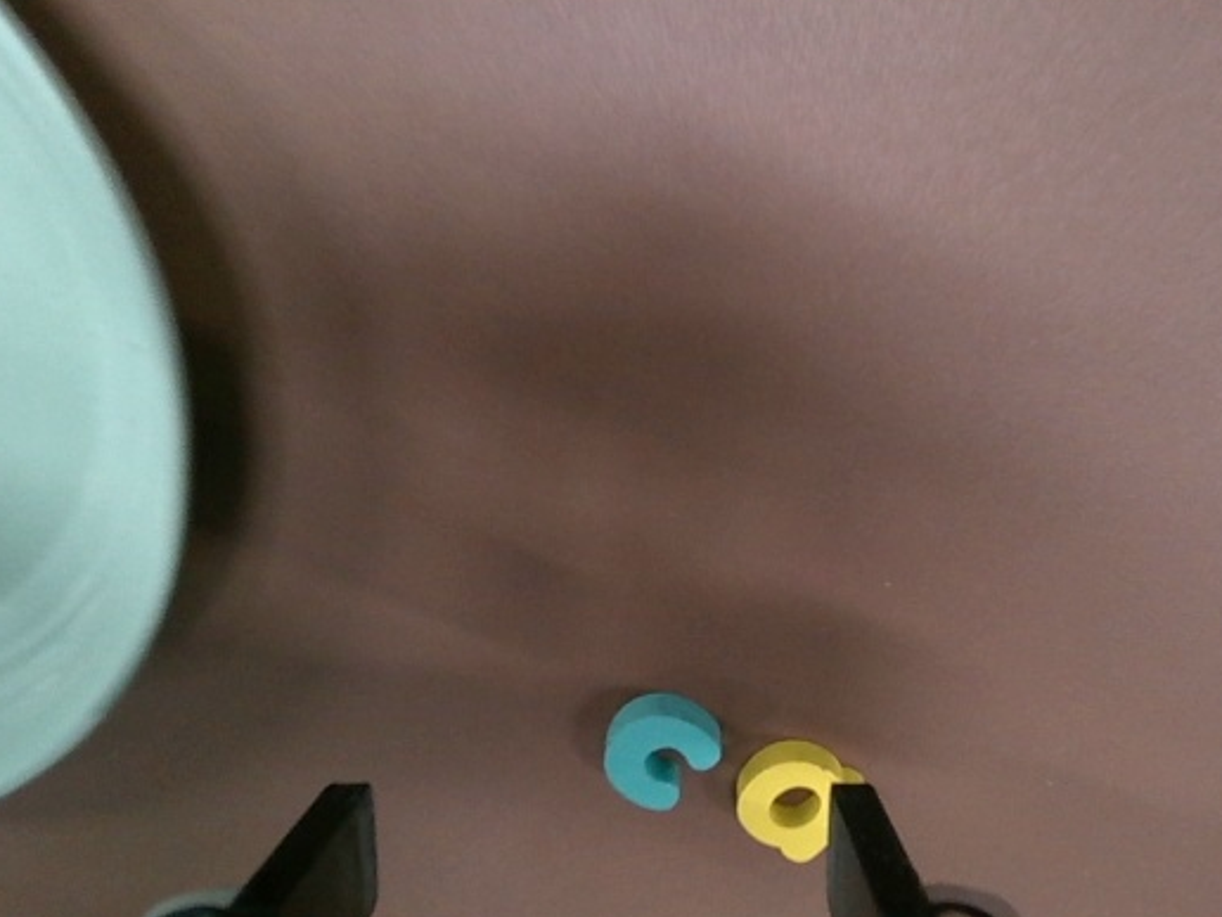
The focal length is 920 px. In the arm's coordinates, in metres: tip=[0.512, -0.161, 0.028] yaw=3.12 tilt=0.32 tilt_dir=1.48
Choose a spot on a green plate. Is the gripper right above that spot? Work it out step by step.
Green plate: at (10, 479)
Spot straight below the gripper: (613, 692)
Gap right in the picture ≈ -0.115 m
Gap up in the picture ≈ 0.053 m
Picture right, in the arm's axes = (cos(yaw), sin(yaw)) = (cos(3.12), sin(3.12)) = (-1.000, 0.022)
Picture up, in the arm's axes = (-sin(yaw), cos(yaw)) = (-0.022, -1.000)
Move = gap right · picture right + gap up · picture up = -0.115 · (-1.000, 0.022) + 0.053 · (-0.022, -1.000) = (0.114, -0.056) m
Goal = tip + move = (0.512, -0.161) + (0.114, -0.056) = (0.626, -0.217) m
Length of the move = √(0.114² + (-0.056)²) = 0.127 m
Lined up (within 0.02 m)? 0.127 ≥ 0.02, so no
